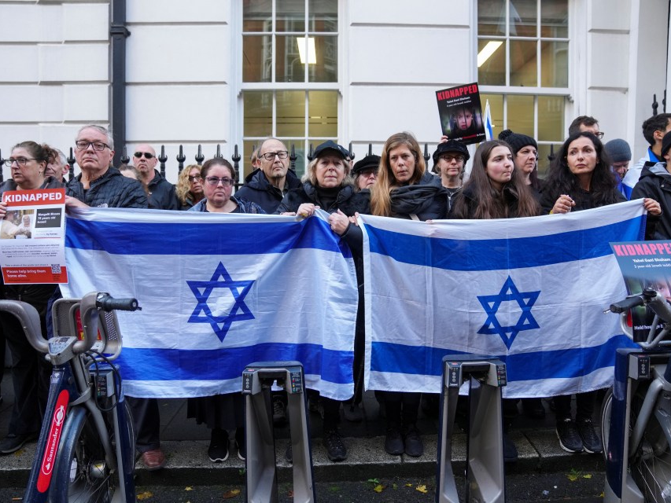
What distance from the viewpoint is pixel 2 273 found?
382 centimetres

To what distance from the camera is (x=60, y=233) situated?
374 centimetres

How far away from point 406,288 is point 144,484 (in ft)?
7.02

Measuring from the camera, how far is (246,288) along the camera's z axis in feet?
13.0

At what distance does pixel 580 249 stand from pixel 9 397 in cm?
503

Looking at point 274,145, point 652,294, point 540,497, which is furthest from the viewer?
point 274,145

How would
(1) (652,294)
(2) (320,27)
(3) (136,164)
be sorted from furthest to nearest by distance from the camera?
1. (2) (320,27)
2. (3) (136,164)
3. (1) (652,294)

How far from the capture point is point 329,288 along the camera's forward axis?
3940 mm

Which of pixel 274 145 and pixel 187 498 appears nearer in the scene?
pixel 187 498

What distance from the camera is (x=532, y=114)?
8.54m

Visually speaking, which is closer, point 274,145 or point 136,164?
point 274,145

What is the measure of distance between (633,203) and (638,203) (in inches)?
1.2

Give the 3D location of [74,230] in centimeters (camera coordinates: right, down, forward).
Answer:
(-172, -14, 395)

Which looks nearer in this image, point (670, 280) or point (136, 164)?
point (670, 280)

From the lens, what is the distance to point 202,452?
13.6 feet

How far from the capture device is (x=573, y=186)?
4.46 m

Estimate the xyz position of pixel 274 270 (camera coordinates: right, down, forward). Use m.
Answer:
(-0.41, 0.13, 3.98)

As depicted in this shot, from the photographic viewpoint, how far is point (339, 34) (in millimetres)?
8234

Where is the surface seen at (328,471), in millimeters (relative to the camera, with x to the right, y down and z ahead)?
(-46, 1439, 3928)

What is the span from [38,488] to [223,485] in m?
1.39

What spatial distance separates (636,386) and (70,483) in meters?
3.04

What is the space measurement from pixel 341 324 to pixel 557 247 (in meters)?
1.54

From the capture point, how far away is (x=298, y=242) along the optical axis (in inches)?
158
